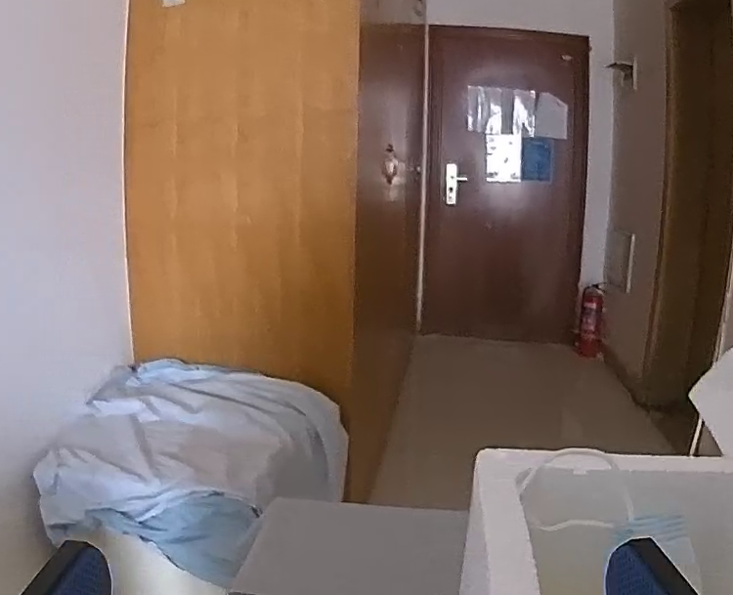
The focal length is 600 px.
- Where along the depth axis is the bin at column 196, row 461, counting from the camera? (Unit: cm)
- roughly 109 cm
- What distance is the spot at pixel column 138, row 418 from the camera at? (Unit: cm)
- roughly 126 cm
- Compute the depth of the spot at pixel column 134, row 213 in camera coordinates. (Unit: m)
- roughly 1.44 m
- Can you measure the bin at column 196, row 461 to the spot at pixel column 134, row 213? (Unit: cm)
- roughly 69 cm
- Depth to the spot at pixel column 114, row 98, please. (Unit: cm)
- roughly 134 cm
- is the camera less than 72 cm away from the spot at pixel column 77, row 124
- no
